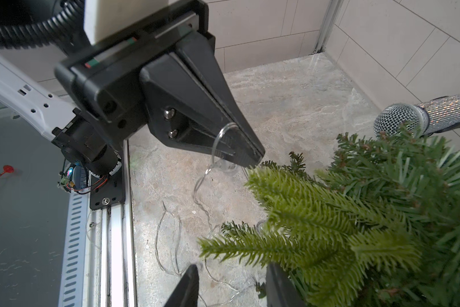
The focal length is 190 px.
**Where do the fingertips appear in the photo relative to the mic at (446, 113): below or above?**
below

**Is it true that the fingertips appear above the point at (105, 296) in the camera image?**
yes

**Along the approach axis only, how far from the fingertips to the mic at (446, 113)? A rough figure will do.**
17 cm

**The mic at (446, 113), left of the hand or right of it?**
right

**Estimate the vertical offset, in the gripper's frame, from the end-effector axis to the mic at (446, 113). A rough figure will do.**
up: 3 cm

